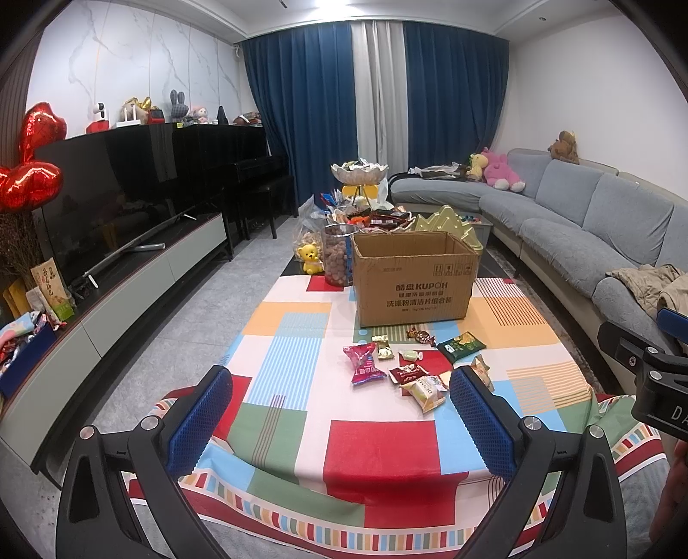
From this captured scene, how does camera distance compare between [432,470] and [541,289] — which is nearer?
[432,470]

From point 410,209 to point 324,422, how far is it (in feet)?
6.573

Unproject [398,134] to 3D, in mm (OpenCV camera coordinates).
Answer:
(621, -1711, 2453)

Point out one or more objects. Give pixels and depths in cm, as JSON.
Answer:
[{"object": "worktop", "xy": [378, 447], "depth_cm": 30.8}]

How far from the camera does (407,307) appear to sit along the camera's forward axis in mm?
500

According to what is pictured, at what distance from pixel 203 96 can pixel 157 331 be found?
84.37 inches

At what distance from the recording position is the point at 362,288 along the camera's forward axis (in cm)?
47.6

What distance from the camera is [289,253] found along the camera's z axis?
6.476ft

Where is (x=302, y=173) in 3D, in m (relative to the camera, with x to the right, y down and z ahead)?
(-0.430, -1.315, 2.691)

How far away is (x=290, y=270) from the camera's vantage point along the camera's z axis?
0.777 meters

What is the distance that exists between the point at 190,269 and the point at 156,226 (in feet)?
1.345

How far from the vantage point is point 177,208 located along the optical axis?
158.5 cm

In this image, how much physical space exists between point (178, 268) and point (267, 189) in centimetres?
113.7

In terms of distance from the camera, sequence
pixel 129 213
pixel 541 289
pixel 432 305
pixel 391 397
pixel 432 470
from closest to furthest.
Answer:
pixel 432 470
pixel 391 397
pixel 432 305
pixel 129 213
pixel 541 289

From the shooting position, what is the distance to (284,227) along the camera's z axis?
256.5 cm

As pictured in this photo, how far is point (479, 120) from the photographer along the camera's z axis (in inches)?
85.31

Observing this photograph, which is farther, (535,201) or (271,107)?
(271,107)

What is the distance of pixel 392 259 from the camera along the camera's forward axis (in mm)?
446
